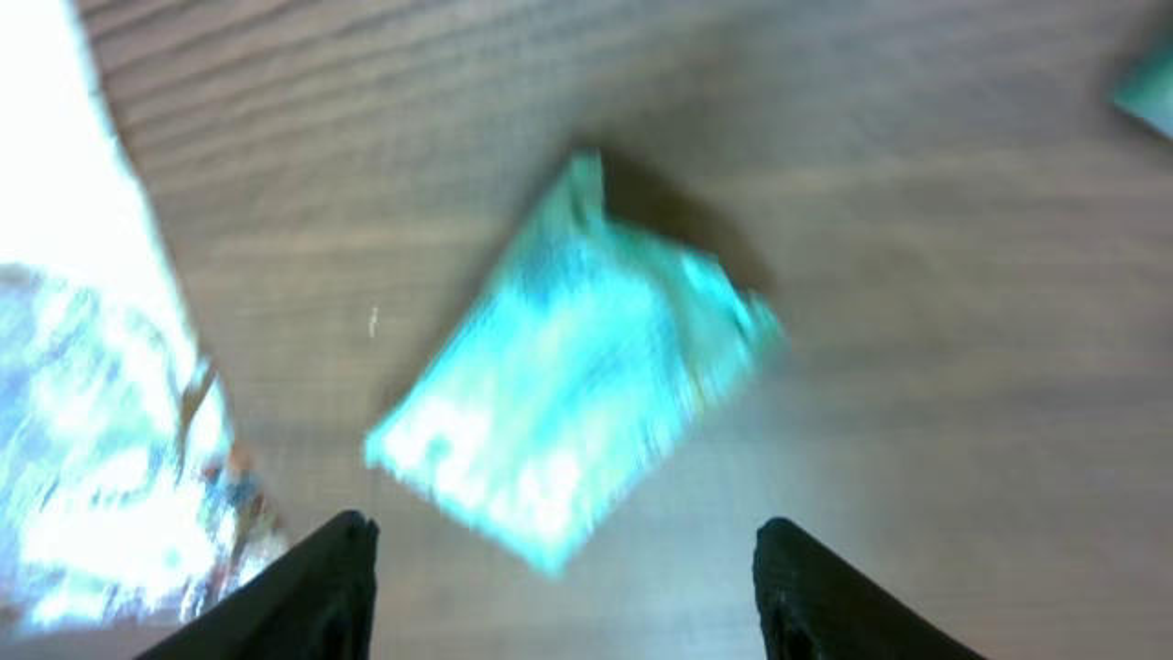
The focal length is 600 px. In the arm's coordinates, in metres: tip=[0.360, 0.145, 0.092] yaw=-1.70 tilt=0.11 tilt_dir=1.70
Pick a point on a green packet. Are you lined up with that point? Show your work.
Green packet: at (613, 338)
Spot straight below the gripper: (609, 348)
Offset right in the picture ≈ 0.001 m
Offset up in the picture ≈ 0.002 m
Picture right, in the arm's axes = (cos(yaw), sin(yaw)) = (cos(-1.70), sin(-1.70)) = (-0.129, -0.992)
Picture up, in the arm's axes = (-sin(yaw), cos(yaw)) = (0.992, -0.129)
Move = offset right × picture right + offset up × picture up = 0.001 × (-0.129, -0.992) + 0.002 × (0.992, -0.129) = (0.002, -0.001) m
New position = tip + move = (0.360, 0.145) + (0.002, -0.001) = (0.362, 0.144) m
Distance to move = √(0.002² + (-0.001)²) = 0.002 m
Lined up (within 0.02 m)? 0.002 < 0.02, so yes
